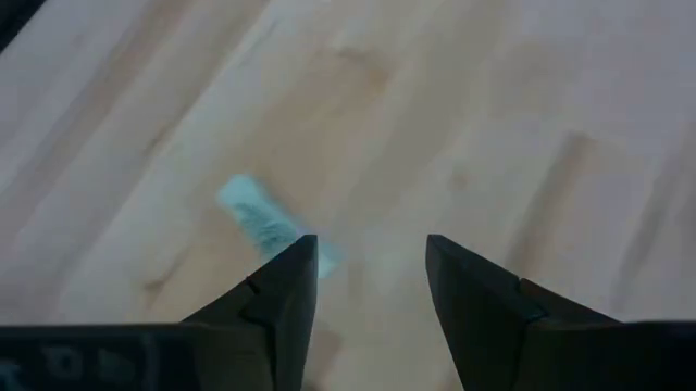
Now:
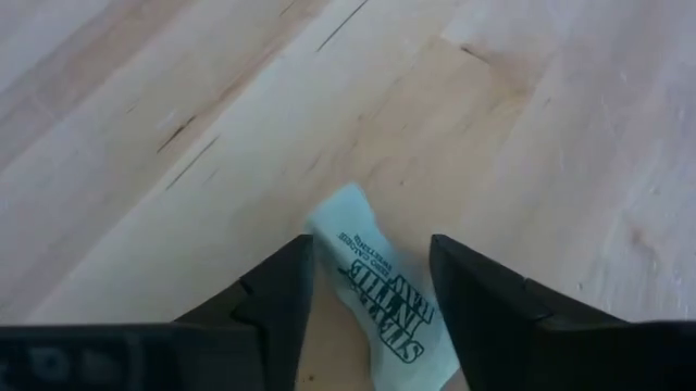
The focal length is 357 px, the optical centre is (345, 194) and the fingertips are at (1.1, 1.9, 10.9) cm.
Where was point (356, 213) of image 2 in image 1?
[246, 193]
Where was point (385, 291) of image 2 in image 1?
[268, 232]
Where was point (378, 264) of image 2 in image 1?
[264, 218]
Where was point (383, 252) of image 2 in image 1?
[269, 208]
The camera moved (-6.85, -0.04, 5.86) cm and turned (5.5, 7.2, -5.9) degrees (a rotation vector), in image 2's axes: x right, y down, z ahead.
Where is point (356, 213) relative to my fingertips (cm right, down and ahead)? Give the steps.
Same point in image 1: (246, 193)
Lens distortion: small
Without the rotation = (246, 193) rotated by (-5.5, -7.2, 5.9) degrees = (194, 215)
Shift in x = 194 - 356 = -162 px
Pixels from centre = 194 - 345 = -151 px
Depth = (focal length * move right - pixels from centre * move ahead) / shift = (357 * (-6.85) - (-151) * 5.86) / (-162) = (-2445.45 - (-884.86)) / (-162) = -1560.59 / (-162) = 9.6 cm
Right of the camera = (x - centre x) * depth / focal length = (356 - 345) * 9.6 / 357 = 0.3 cm
Down from the camera = (y - centre y) * depth / focal length = (213 - 194) * 9.6 / 357 = 0.5 cm
From the fingertips = (right, down, depth) - fingertips = (0.3, 0.5, 9.6) - (1.1, 1.9, 10.9) = (-0.8, -1.4, -1.3) cm
Between the fingers? maybe
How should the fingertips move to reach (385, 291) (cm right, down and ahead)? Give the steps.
Same point in image 1: (268, 232)
Lens distortion: small
Without the rotation = (268, 232) rotated by (-5.5, -7.2, 5.9) degrees = (212, 258)
Shift in x = 212 - 385 = -173 px
Pixels from centre = 212 - 345 = -133 px
Depth = (focal length * move right - pixels from centre * move ahead) / shift = (357 * (-6.85) - (-133) * 5.86) / (-173) = (-2445.45 - (-779.38)) / (-173) = -1666.07 / (-173) = 9.6 cm
Right of the camera = (x - centre x) * depth / focal length = (385 - 345) * 9.6 / 357 = 1.1 cm
Down from the camera = (y - centre y) * depth / focal length = (291 - 194) * 9.6 / 357 = 2.6 cm
From the fingertips = (right, down, depth) - fingertips = (1.1, 2.6, 9.6) - (1.1, 1.9, 10.9) = (0.0, 0.7, -1.3) cm
Between the fingers? yes
